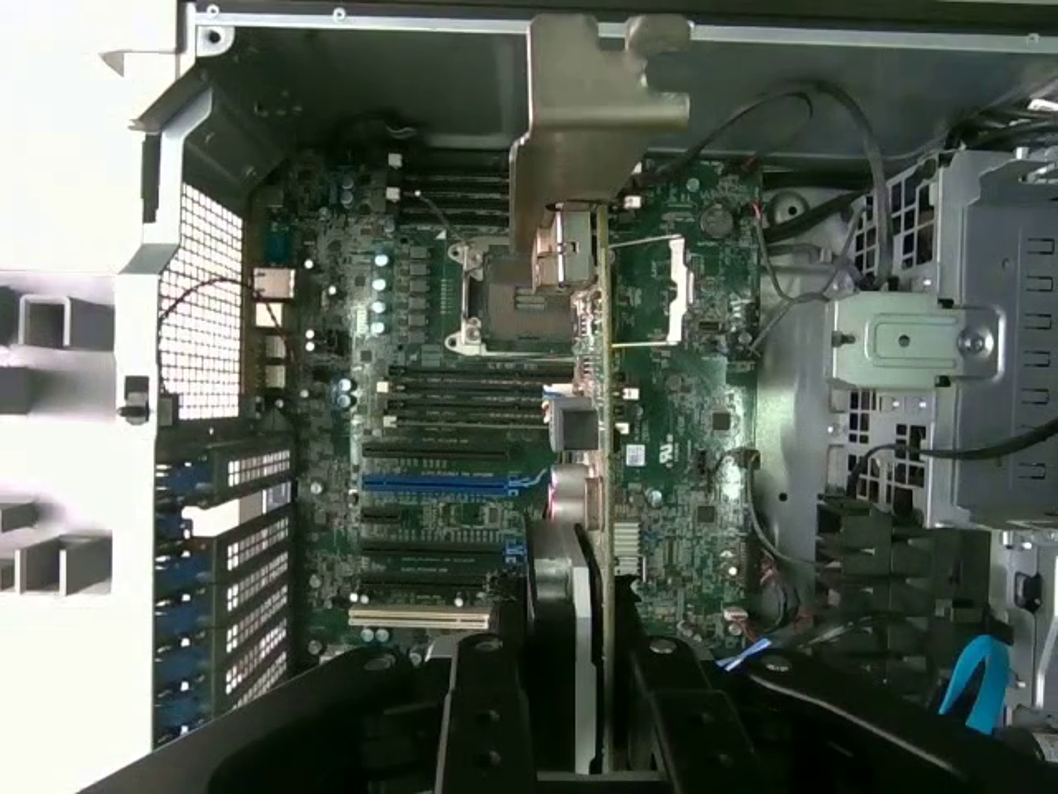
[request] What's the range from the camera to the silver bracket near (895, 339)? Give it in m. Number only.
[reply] 0.327
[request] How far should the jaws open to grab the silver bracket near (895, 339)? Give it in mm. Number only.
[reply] 49
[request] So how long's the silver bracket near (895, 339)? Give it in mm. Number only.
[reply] 89
